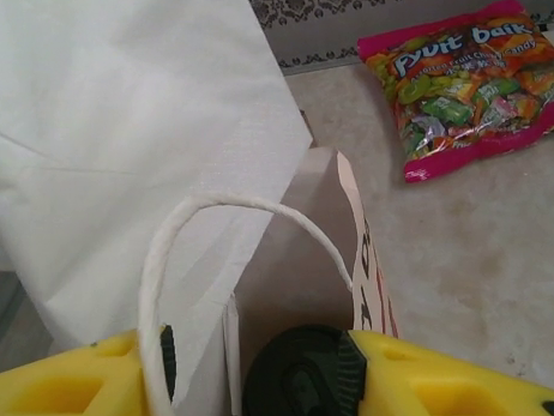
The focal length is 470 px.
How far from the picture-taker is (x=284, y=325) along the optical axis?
13.28 inches

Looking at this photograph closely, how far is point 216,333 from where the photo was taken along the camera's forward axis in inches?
12.58

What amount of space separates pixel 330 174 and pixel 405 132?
13.12 inches

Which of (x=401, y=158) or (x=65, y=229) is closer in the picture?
(x=65, y=229)

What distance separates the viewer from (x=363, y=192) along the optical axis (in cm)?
53.5

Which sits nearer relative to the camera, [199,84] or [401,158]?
[199,84]

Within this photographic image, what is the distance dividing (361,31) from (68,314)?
2.300 ft

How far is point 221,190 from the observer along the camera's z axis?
17.4 centimetres

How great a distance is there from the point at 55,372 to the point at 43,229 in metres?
0.059

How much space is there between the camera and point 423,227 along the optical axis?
0.484 meters

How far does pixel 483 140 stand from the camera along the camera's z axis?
489mm

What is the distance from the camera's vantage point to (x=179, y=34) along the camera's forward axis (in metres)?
0.155

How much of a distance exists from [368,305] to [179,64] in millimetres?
117

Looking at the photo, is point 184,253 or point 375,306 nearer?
point 184,253

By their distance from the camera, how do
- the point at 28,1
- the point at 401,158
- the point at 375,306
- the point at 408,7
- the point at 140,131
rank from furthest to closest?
the point at 408,7
the point at 401,158
the point at 375,306
the point at 140,131
the point at 28,1

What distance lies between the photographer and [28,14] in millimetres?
118

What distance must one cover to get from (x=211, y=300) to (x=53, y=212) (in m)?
0.060

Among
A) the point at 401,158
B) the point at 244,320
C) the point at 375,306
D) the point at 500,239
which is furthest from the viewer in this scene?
the point at 401,158

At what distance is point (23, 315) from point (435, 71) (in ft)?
1.902

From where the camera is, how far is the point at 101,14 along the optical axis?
13.4 centimetres

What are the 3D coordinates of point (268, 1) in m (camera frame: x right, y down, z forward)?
(-0.014, -0.319, 0.712)

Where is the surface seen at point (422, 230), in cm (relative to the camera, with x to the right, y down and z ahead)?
(14.6, 2.2, 48.3)

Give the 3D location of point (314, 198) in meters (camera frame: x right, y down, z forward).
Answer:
(0.019, -0.005, 0.236)
